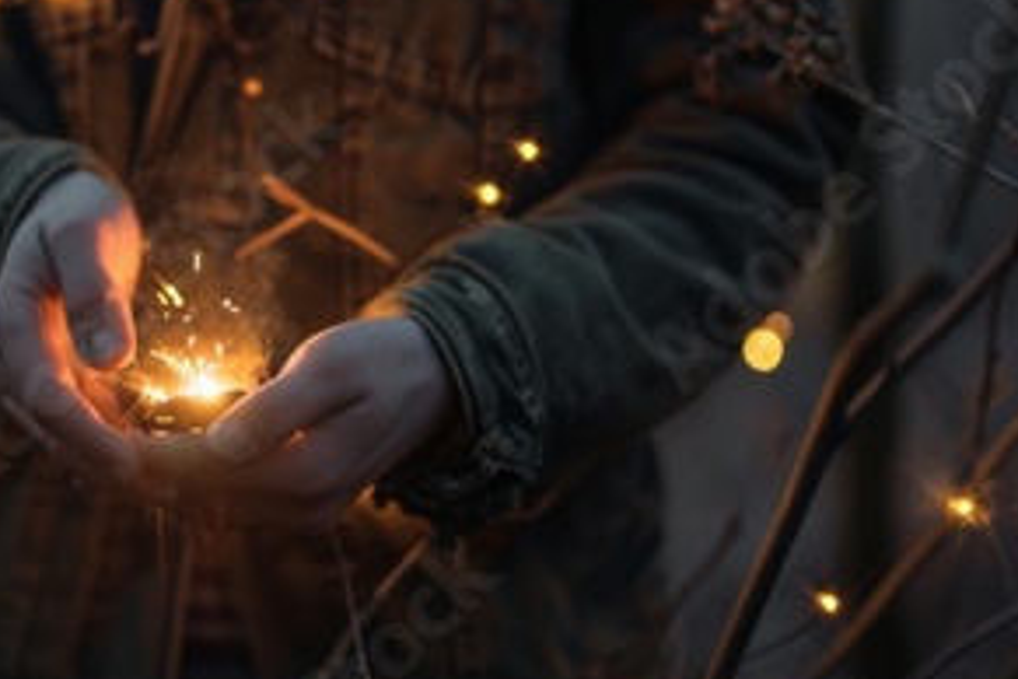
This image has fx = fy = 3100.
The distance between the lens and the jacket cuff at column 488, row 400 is 1.4 m.
